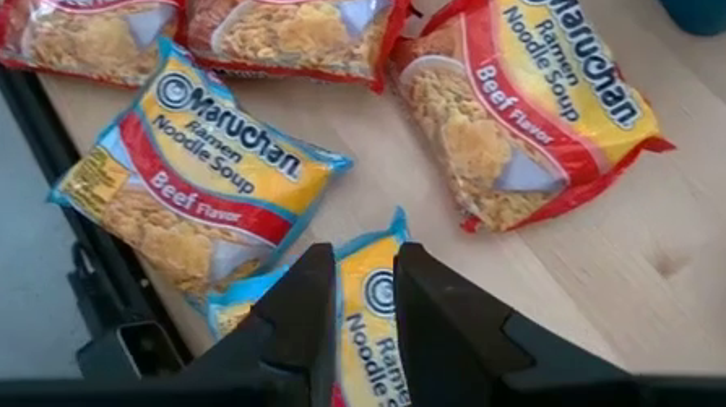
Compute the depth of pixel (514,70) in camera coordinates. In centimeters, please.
Approx. 27.3 centimetres

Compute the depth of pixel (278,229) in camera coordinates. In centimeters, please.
Approx. 28.8 centimetres

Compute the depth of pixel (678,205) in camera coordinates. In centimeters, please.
Approx. 30.4 centimetres

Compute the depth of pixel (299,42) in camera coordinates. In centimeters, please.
Approx. 29.1 centimetres

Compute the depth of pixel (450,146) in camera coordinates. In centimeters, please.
Approx. 28.1 centimetres

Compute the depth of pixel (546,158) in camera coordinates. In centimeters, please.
Approx. 26.8 centimetres

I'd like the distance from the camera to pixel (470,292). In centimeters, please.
Approx. 8.3 centimetres

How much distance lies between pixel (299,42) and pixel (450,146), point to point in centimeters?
Approx. 10.1 centimetres

